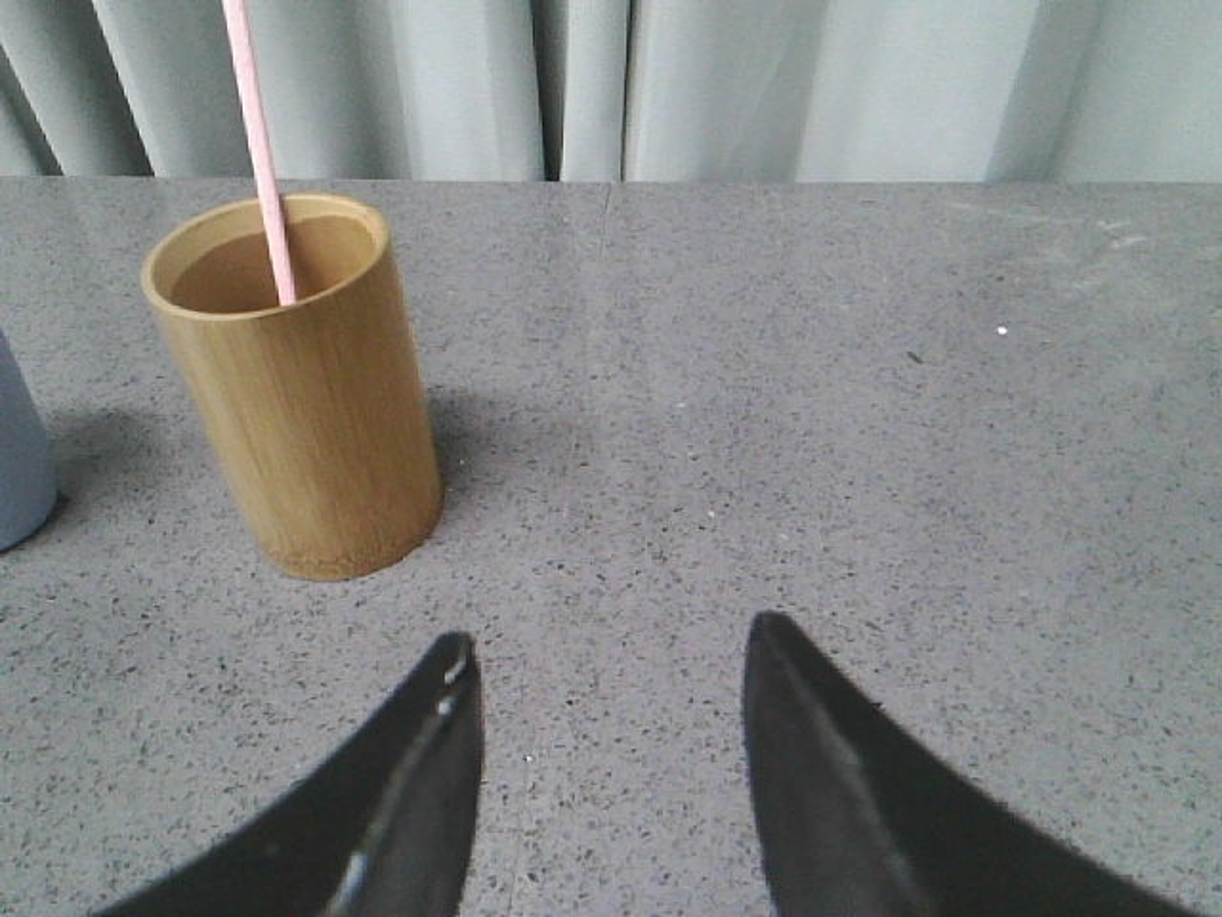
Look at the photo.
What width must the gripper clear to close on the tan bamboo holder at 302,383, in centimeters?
Roughly 8 cm.
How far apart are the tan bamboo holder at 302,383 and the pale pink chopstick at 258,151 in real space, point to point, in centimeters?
Somewhere around 9 cm.
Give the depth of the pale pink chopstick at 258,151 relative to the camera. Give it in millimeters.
Estimated at 339 mm.
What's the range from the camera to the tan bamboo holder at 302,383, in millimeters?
The tan bamboo holder at 302,383 sits about 307 mm away.
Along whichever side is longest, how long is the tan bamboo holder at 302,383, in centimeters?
Probably 15 cm.
